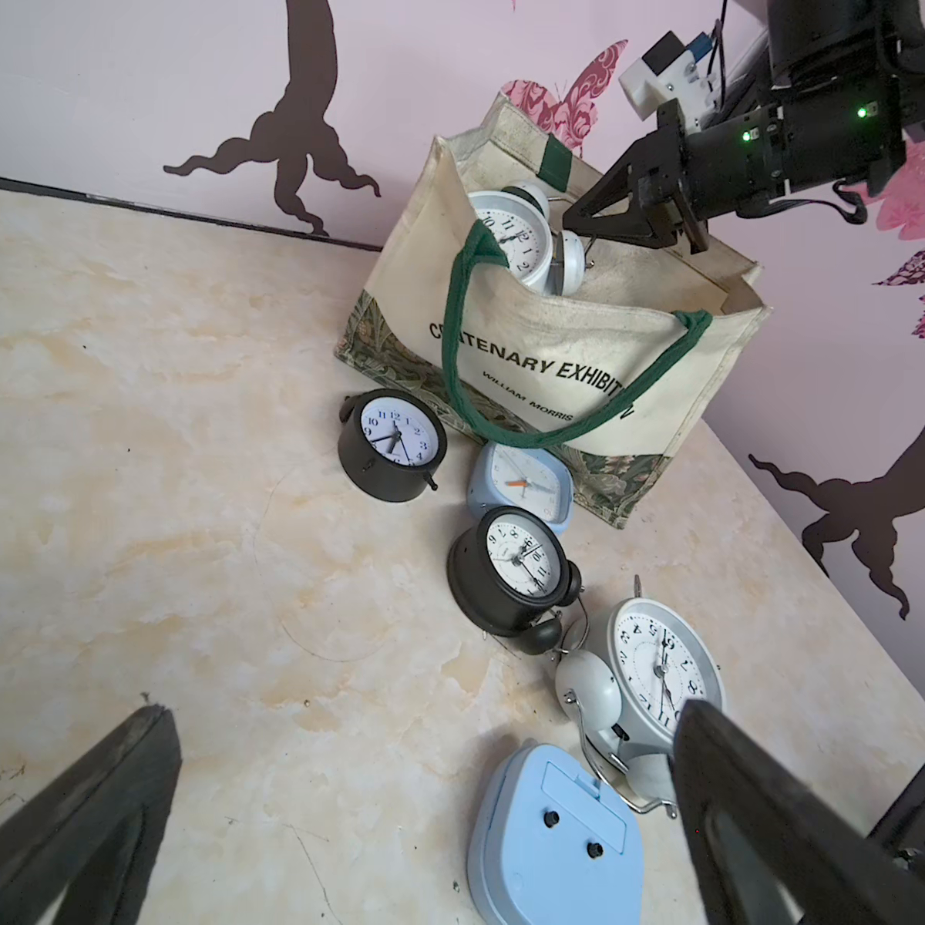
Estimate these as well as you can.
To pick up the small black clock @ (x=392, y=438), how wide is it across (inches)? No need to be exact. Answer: About 4 in
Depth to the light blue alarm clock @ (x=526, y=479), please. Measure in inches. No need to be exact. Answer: About 19 in
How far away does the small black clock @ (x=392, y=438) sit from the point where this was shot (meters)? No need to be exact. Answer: About 0.43 m
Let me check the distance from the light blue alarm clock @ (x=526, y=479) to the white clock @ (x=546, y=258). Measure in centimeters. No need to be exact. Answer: About 18 cm
